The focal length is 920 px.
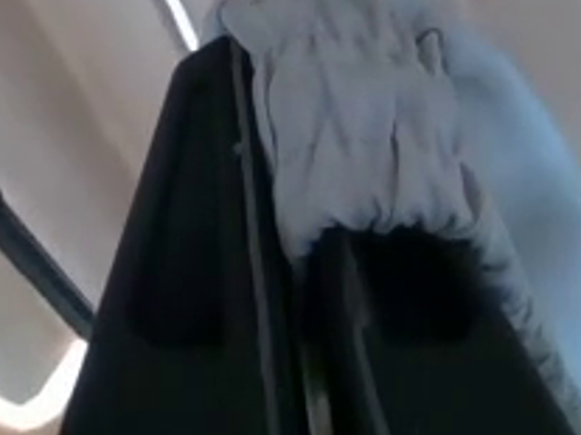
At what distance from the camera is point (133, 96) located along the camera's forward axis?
90.0 centimetres

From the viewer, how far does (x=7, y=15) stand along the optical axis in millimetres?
766

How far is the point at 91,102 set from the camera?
888mm

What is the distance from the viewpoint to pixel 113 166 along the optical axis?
0.963m

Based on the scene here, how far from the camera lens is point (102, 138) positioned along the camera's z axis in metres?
0.932

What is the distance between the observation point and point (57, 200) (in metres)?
0.965

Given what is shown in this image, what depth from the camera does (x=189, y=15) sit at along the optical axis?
2.707 ft
